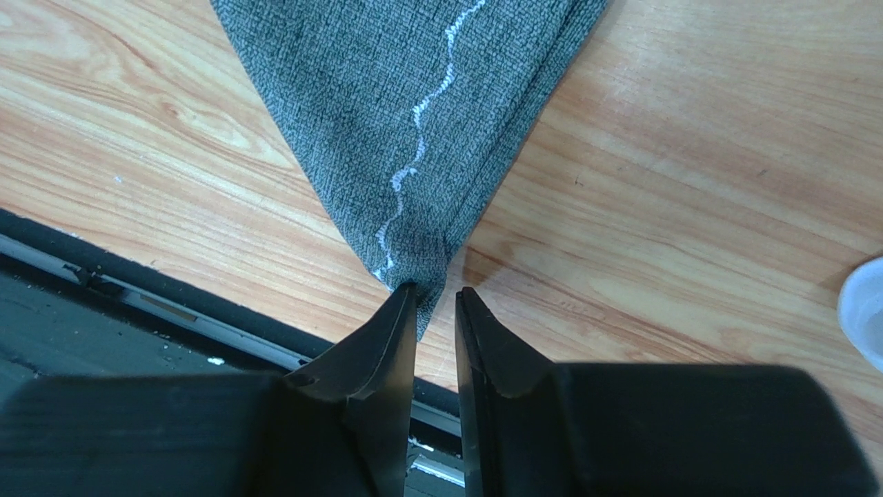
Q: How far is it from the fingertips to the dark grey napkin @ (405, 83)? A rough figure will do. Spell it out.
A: Seven centimetres.
